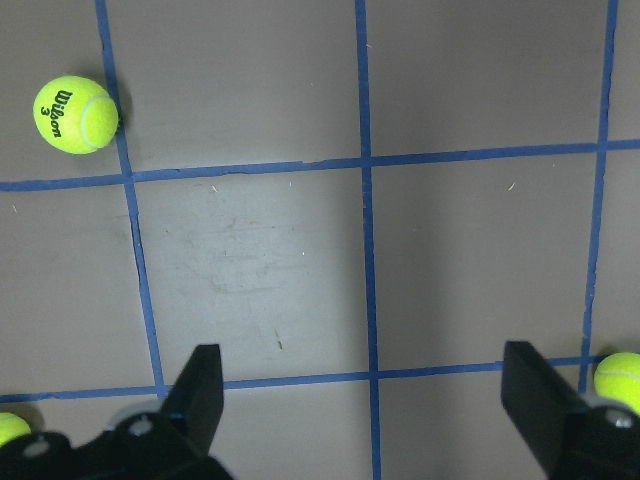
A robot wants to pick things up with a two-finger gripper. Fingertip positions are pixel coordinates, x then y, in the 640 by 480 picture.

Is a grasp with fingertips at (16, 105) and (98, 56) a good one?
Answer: No

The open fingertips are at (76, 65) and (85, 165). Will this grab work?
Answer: Yes

